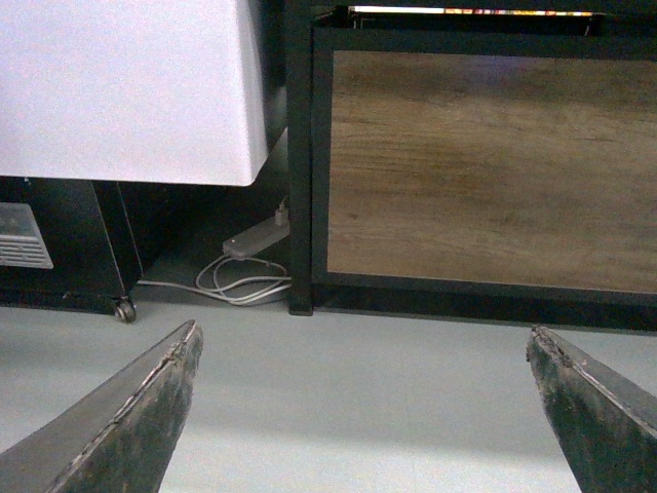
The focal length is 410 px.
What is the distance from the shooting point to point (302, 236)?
0.780 meters

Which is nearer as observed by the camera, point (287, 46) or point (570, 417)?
point (570, 417)

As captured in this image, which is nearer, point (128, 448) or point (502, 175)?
point (128, 448)

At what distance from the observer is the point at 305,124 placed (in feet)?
2.156

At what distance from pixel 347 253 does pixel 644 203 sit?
19.99 inches

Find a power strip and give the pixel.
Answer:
(252,241)

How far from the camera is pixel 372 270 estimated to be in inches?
31.49

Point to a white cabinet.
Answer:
(124,92)

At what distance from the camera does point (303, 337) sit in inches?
32.95

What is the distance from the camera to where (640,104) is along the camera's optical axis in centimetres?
59.5

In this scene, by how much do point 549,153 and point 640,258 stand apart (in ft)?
0.930

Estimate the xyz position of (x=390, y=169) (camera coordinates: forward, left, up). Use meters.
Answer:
(0.682, -0.104, 0.135)

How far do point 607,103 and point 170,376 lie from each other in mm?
722

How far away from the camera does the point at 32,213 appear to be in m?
0.775

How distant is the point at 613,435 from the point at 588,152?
69.3cm

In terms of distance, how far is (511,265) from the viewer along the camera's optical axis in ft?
2.495

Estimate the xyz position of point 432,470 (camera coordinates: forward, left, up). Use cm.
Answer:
(62.3, -16.1, -33.7)

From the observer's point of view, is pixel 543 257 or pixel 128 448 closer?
pixel 128 448

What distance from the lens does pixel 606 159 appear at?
2.104 feet
